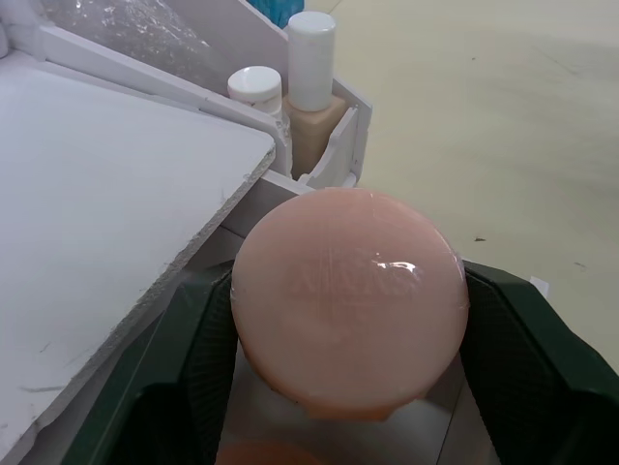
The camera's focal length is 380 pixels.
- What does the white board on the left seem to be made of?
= It looks like painted wood or fibreboard with a rough, chipped edge.
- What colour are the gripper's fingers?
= Very dark green, almost black
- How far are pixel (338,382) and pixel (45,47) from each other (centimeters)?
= 16
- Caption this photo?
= Gripper holding a round, pinkish-peach object
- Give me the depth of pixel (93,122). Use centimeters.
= 13
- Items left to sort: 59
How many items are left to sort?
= 59 items
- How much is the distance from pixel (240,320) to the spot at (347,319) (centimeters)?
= 2
